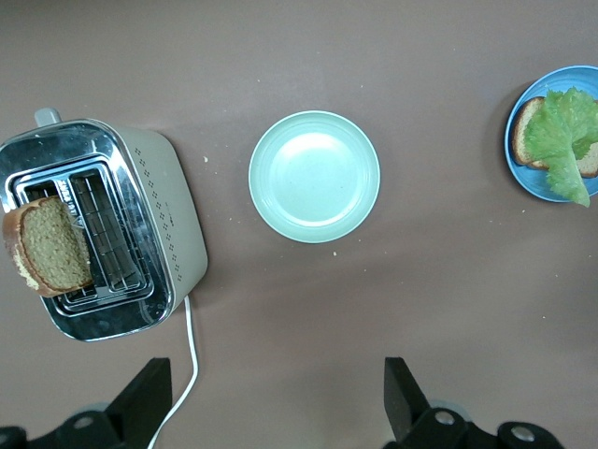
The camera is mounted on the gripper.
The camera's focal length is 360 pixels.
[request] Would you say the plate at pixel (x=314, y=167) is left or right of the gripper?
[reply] Going by the photo, right.
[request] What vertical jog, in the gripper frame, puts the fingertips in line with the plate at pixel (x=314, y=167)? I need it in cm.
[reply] For the arm to point straight at the plate at pixel (x=314, y=167), its up/down shift in the gripper's frame is 12.0 centimetres up.
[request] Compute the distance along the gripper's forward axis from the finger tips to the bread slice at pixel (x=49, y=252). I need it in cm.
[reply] 21.8 centimetres from the fingertips.
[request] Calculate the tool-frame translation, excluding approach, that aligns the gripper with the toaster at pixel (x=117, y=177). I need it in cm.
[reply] It's 19.0 centimetres to the left and 9.7 centimetres up.
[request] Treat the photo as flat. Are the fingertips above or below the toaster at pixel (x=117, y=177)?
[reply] In the photo, the fingertips are below the toaster at pixel (x=117, y=177).
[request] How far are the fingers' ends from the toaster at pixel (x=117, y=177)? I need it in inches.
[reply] 12.5 inches from the fingertips.
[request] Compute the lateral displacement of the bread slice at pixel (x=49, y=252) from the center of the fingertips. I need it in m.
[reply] Looks like 0.258 metres to the left.
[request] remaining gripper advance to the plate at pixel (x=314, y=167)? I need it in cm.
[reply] 40.7 centimetres or so.
